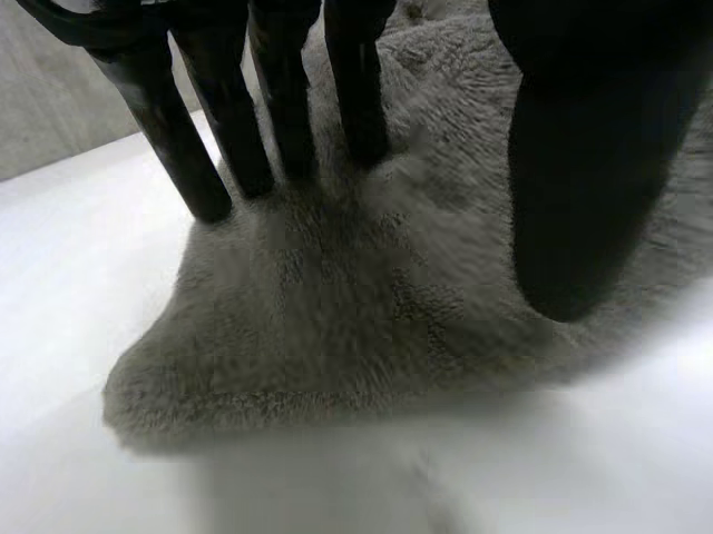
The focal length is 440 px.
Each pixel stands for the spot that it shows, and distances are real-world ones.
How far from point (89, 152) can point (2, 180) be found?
10.8 cm

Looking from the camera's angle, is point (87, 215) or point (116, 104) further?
point (116, 104)

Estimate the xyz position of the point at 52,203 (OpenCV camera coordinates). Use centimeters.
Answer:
(-28.9, -6.4, 41.0)

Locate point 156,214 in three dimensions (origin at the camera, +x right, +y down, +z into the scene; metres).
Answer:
(-0.151, -0.043, 0.328)

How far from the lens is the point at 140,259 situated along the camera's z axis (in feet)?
0.89

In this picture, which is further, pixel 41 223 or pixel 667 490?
pixel 41 223

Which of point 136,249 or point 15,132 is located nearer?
point 136,249

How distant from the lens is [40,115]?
0.56 m

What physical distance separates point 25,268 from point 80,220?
0.07m

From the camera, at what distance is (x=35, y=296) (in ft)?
0.85

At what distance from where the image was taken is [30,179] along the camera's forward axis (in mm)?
528

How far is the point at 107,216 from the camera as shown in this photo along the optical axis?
346mm

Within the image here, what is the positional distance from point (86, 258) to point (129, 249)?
0.104 ft

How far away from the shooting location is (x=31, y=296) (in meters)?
0.26

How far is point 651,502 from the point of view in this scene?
0.12 meters

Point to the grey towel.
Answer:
[333,324]

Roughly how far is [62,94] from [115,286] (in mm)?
474

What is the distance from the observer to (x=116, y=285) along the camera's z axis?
250mm
